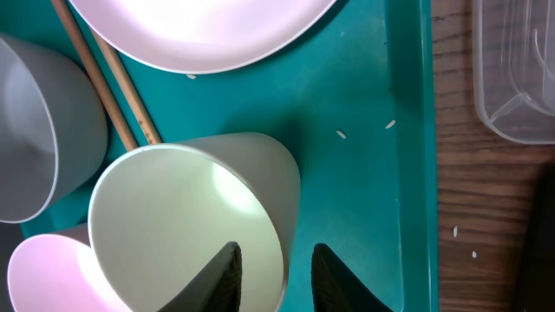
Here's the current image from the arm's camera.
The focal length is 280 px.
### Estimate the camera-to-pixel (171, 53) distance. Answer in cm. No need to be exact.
16

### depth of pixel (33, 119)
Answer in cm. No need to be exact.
21

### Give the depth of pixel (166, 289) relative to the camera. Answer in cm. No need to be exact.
12

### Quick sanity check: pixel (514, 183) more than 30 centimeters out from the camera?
No

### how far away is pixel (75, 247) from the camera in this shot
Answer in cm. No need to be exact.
21

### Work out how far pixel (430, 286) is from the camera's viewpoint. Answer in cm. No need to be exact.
15

